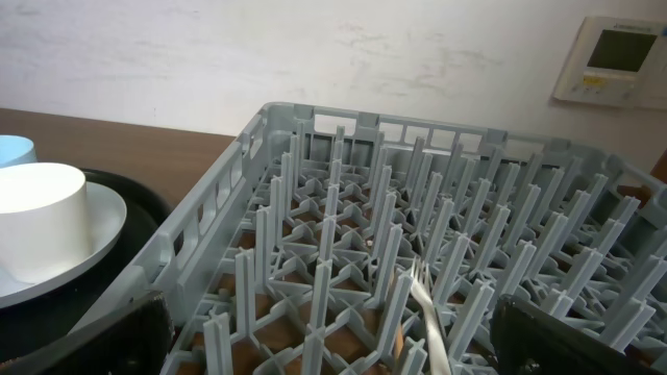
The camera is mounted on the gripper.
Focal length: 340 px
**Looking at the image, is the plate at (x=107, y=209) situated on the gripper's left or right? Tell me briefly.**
Left for the plate.

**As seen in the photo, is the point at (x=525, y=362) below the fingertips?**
Yes.

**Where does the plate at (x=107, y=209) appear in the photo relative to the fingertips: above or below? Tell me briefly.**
The plate at (x=107, y=209) appears above the fingertips in the photo.

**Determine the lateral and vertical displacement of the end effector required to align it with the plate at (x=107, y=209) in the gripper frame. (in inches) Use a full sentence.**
The gripper should go 9.6 in to the left and 4.1 in down.

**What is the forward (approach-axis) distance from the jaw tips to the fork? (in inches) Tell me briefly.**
6.5 in from the fingertips.

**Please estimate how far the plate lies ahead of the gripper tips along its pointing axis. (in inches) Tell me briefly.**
Around 9.7 in to go.

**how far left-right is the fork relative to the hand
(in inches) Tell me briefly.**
That's 3.1 in to the right.

